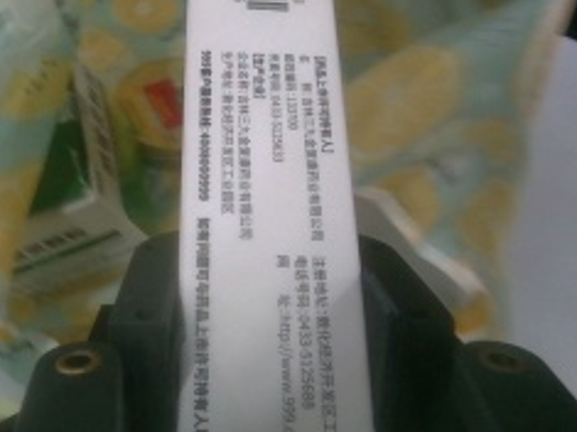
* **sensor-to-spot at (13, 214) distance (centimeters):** 17
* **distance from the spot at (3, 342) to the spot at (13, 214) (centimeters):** 7
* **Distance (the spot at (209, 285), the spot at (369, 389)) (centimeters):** 3
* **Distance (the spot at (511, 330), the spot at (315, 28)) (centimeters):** 25
